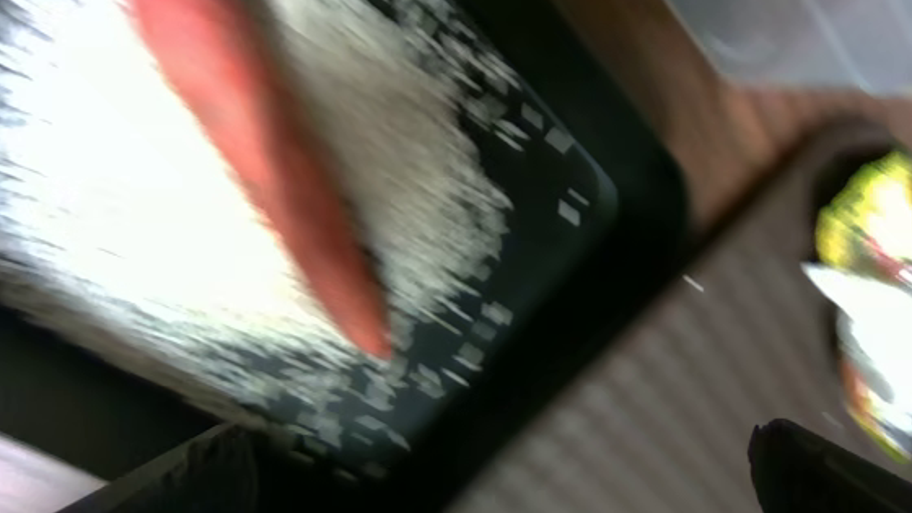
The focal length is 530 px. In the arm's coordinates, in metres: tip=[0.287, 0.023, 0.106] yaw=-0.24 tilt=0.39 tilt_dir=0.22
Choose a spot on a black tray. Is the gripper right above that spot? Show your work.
Black tray: pixel (56, 399)
Going straight down, the gripper lands at: (391, 274)
Error right in the picture ≈ -0.102 m
Error up in the picture ≈ -0.024 m
Picture right, in the arm's axes = (cos(yaw), sin(yaw)) = (cos(-0.24), sin(-0.24)) = (0.971, -0.238)
Picture up, in the arm's axes = (-sin(yaw), cos(yaw)) = (0.238, 0.971)
Move = error right * picture right + error up * picture up = -0.102 * (0.971, -0.238) + (-0.024) * (0.238, 0.971) = (-0.105, 0.001) m
New position = tip + move = (0.287, 0.023) + (-0.105, 0.001) = (0.182, 0.024) m
Distance to move = sqrt((-0.105)^2 + 0.001^2) = 0.105 m
Lined up (within 0.02 m)? 0.105 >= 0.02, so no
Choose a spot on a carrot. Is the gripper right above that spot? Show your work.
Carrot: pixel (199, 33)
Going straight down, the gripper lands at: (391, 274)
Error right in the picture ≈ -0.050 m
Error up in the picture ≈ 0.077 m
Picture right, in the arm's axes = (cos(yaw), sin(yaw)) = (cos(-0.24), sin(-0.24)) = (0.971, -0.238)
Picture up, in the arm's axes = (-sin(yaw), cos(yaw)) = (0.238, 0.971)
Move = error right * picture right + error up * picture up = -0.050 * (0.971, -0.238) + 0.077 * (0.238, 0.971) = (-0.030, 0.087) m
New position = tip + move = (0.287, 0.023) + (-0.030, 0.087) = (0.257, 0.110) m
Distance to move = sqrt((-0.030)^2 + 0.087^2) = 0.092 m
Lined up (within 0.02 m)? 0.092 >= 0.02, so no
